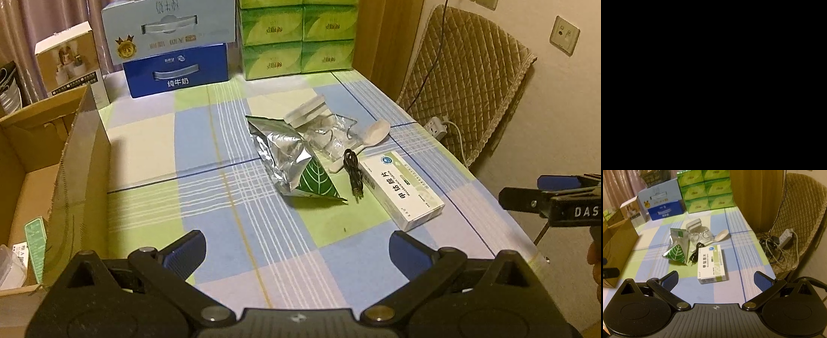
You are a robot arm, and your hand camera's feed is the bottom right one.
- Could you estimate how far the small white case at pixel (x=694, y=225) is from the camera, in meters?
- 0.441 m
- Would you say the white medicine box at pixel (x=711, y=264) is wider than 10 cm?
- no
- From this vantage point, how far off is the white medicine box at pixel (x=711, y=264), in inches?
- 12.3 in
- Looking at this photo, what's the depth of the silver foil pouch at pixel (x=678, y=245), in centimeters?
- 37.5 cm
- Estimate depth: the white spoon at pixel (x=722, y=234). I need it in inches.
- 16.9 in
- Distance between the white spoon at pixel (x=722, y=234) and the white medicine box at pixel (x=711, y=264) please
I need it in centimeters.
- 15.2 cm
